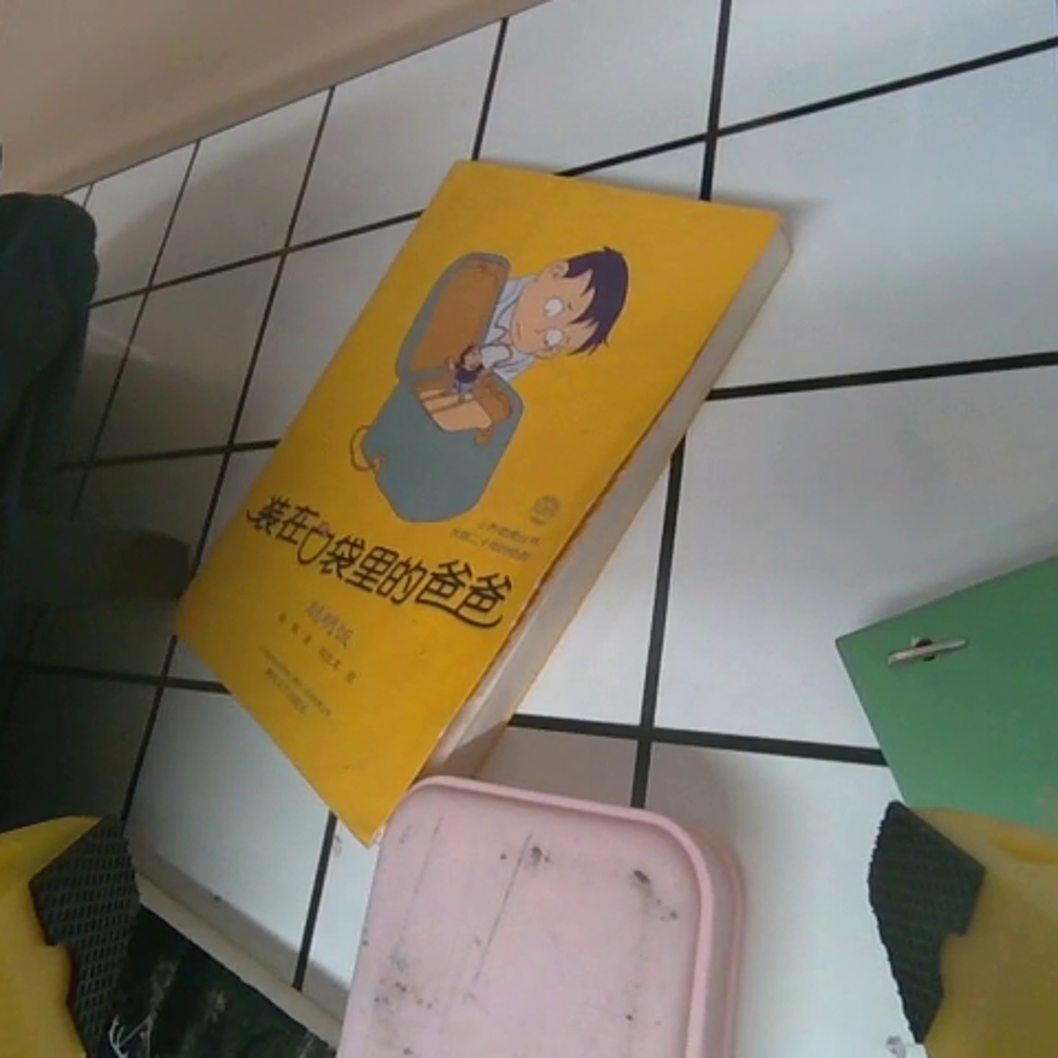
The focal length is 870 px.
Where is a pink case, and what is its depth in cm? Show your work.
Location: (538, 926)
Opposite edges: (366, 916), (741, 916)
Apparent size = 741 - 366 = 375 px
Actual size ≈ 9.0 cm
Depth = focal length · actual size / apparent size = 870 · 9.0 / 375 = 20.9 cm
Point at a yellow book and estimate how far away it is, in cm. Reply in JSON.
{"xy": [461, 474], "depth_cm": 27.3}
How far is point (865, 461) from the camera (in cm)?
22.5
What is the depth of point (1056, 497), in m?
0.199
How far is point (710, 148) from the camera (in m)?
0.289
